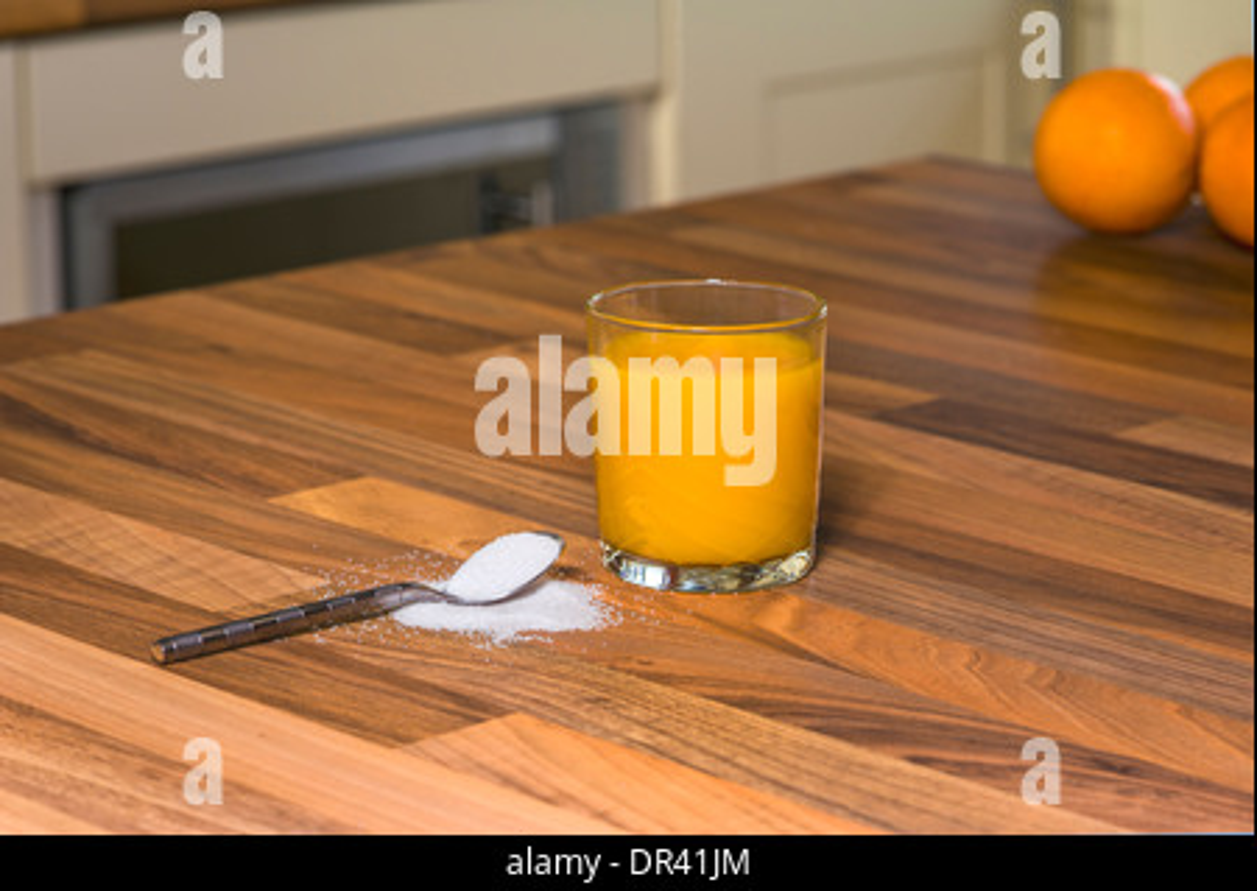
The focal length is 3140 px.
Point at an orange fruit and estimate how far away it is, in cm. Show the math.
Location: (1118, 152)
Endpoints: (1062, 210), (1177, 87)
Size in the image = √((1177 − 1062)² + (210 − 87)²) = 168 px
True size ≈ 7.8 cm
Distance from the camera = focal length × true size / size in the image = 3140 × 7.8 / 168 = 145.8 cm
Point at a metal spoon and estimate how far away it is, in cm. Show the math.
Location: (331, 613)
Endpoints: (149, 652), (562, 548)
Size in the image = √((562 − 149)² + (652 − 548)²) = 426 px
True size ≈ 12.8 cm
Distance from the camera = focal length × true size / size in the image = 3140 × 12.8 / 426 = 94.3 cm
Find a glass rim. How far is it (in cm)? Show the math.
Location: (708, 328)
Endpoints: (585, 305), (828, 308)
Size in the image = √((828 − 585)² + (308 − 305)²) = 243 px
True size ≈ 7.6 cm
Distance from the camera = focal length × true size / size in the image = 3140 × 7.6 / 243 = 98.2 cm
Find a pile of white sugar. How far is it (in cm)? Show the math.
Location: (504, 579)
Endpoints: (392, 615), (590, 590)
Size in the image = √((590 − 392)² + (615 − 590)²) = 200 px
True size ≈ 6.2 cm
Distance from the camera = focal length × true size / size in the image = 3140 × 6.2 / 200 = 97.3 cm
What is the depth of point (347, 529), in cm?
103.9
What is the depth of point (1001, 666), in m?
0.926
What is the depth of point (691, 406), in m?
0.966
